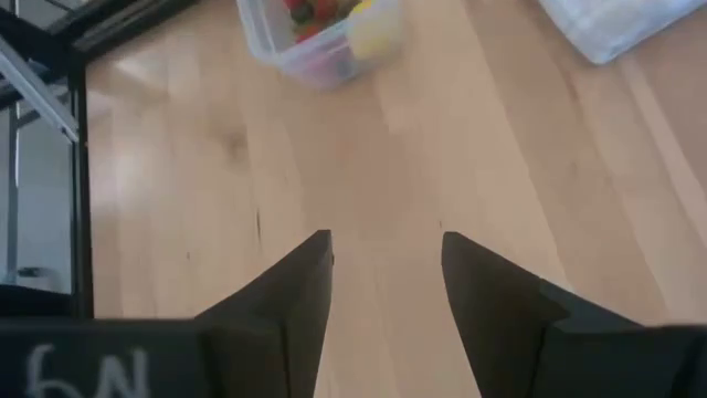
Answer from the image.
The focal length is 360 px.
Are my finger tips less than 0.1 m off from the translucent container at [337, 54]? No.
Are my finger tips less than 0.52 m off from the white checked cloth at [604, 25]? Yes.
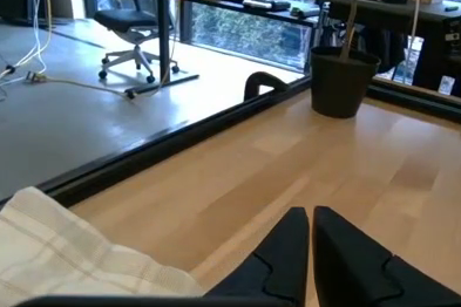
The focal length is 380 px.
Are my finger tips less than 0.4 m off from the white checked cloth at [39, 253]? Yes.
